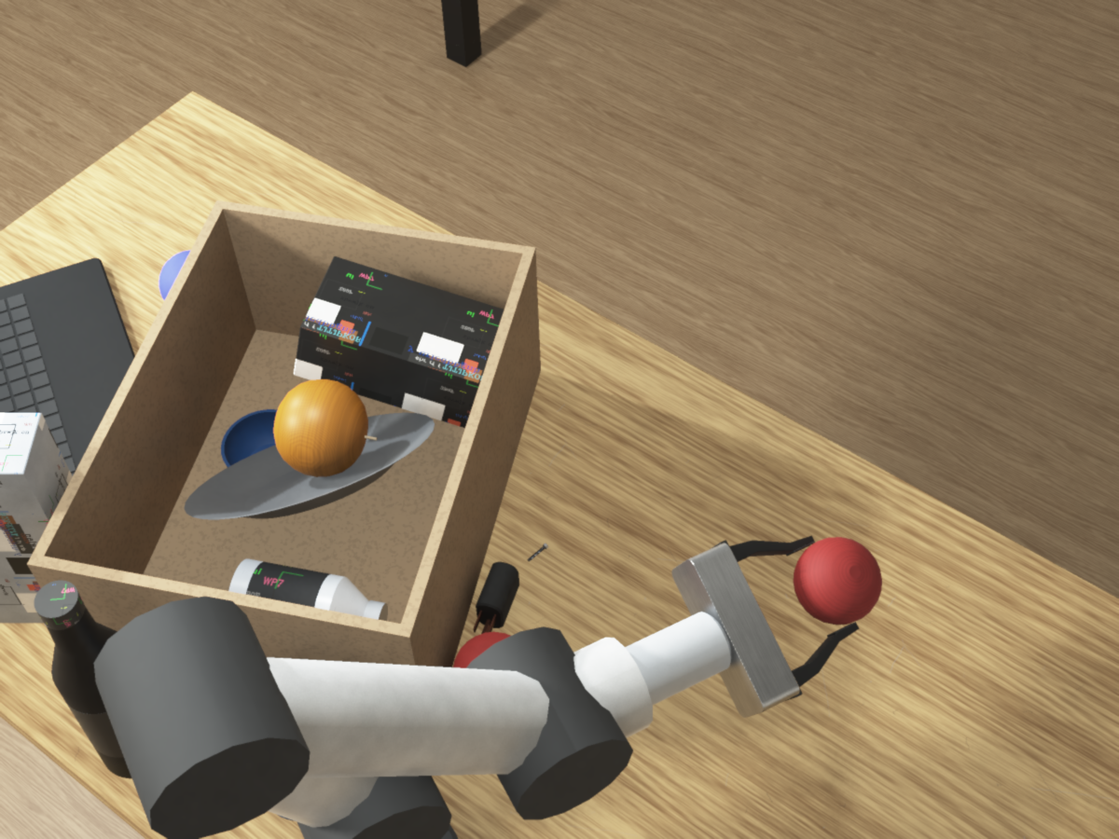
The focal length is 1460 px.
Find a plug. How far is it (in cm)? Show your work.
Position in the image: (497, 597)
Endpoints: (482, 633), (509, 564)
Size in pixels = sqrt((509 - 482)^2 + (633 - 564)^2) = 74 px
Real size: about 6.3 cm
Depth = focal length * real size / size in pixels = 1460 * 6.3 / 74 = 124.3 cm
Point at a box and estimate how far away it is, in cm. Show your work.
Position in the image: (397, 340)
Endpoints: (306, 313), (484, 369)
Size in pixels = sqrt((484 - 306)^2 + (369 - 313)^2) = 187 px
Real size: about 16.0 cm
Depth = focal length * real size / size in pixels = 1460 * 16.0 / 187 = 124.9 cm
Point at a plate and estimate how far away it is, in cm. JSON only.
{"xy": [288, 486], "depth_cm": 125.0}
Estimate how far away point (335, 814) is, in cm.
90.3
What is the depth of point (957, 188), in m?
2.876
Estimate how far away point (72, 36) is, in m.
3.219
